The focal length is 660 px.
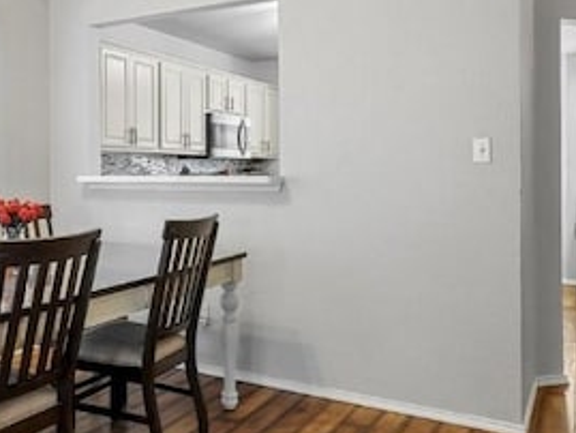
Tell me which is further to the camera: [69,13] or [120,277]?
[69,13]

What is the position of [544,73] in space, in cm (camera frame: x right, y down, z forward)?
(130, -75, 366)

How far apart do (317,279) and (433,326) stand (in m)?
0.58

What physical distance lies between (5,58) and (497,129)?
2756mm

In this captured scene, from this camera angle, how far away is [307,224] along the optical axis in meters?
3.46

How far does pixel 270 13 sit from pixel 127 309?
341cm

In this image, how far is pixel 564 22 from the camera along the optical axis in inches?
149

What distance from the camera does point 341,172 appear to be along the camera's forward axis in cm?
335

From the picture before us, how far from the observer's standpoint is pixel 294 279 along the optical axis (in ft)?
11.5

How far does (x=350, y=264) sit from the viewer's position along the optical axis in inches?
133

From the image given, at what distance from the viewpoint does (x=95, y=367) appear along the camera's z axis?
2.56 m

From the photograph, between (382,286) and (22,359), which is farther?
(382,286)

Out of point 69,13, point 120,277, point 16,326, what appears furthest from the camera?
point 69,13

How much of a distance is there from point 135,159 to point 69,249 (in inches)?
136

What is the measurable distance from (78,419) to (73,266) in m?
1.36

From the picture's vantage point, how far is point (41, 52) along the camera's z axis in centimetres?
403

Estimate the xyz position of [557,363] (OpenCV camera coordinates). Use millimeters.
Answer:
(1374, 749, 3841)

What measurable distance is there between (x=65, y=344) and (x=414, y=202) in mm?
1799

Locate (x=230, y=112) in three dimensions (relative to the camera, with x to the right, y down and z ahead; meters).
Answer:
(-0.58, -1.01, 6.35)

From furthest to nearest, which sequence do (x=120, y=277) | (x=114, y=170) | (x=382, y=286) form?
1. (x=114, y=170)
2. (x=382, y=286)
3. (x=120, y=277)

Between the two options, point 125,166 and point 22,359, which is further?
point 125,166

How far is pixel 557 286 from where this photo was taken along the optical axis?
12.6ft

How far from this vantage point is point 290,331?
3.53 m
